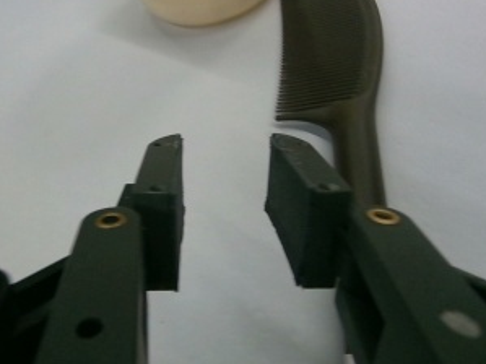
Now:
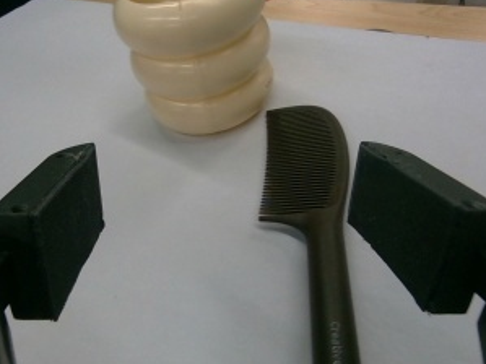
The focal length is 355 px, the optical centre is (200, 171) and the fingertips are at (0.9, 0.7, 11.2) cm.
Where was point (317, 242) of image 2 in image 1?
[345, 137]
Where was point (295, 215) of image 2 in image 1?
[317, 110]
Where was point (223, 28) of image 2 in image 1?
out of view
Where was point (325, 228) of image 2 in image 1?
[354, 120]
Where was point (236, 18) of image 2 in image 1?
out of view
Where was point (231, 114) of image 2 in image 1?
out of view
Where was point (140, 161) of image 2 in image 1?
[137, 62]
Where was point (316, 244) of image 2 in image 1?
[343, 139]
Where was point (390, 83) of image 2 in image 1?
out of view
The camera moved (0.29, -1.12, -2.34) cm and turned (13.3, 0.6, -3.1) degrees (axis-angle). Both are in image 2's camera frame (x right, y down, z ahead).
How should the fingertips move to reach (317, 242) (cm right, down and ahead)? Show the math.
Match in image 1: (345, 137)
Lens distortion: small
With the camera's turn undone = (345, 137) rotated by (-13.3, -0.6, 3.1) degrees = (341, 228)
Shift in x = 341 - 317 = 24 px
Pixels from centre = 341 - 200 = 141 px
Depth = (focal length × move right - pixels from centre × move ahead) / shift = (355 × 0.29 - 141 × (-2.34)) / 24 = (102.95 - (-329.94)) / 24 = 432.89 / 24 = 18.0 cm
Right of the camera = (x - centre x) × depth / focal length = (317 - 200) × 18.0 / 355 = 5.9 cm
Down from the camera = (y - centre y) × depth / focal length = (242 - 171) × 18.0 / 355 = 3.6 cm
From the fingertips = (right, down, depth) - fingertips = (5.9, 3.6, 18.0) - (0.9, 0.7, 11.2) = (5.0, 2.9, 6.8) cm
Between the fingers? no
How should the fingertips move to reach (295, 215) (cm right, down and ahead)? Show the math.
Match in image 1: (317, 110)
Lens distortion: small
With the camera's turn undone = (317, 110) rotated by (-13.3, -0.6, 3.1) degrees = (313, 199)
Shift in x = 313 - 295 = 18 px
Pixels from centre = 313 - 200 = 113 px
Depth = (focal length × move right - pixels from centre × move ahead) / shift = (355 × 0.29 - 113 × (-2.34)) / 18 = (102.95 - (-264.42)) / 18 = 367.37 / 18 = 20.4 cm
Right of the camera = (x - centre x) × depth / focal length = (295 - 200) × 20.4 / 355 = 5.5 cm
Down from the camera = (y - centre y) × depth / focal length = (215 - 171) × 20.4 / 355 = 2.5 cm
From the fingertips = (right, down, depth) - fingertips = (5.5, 2.5, 20.4) - (0.9, 0.7, 11.2) = (4.6, 1.8, 9.2) cm
Between the fingers? no
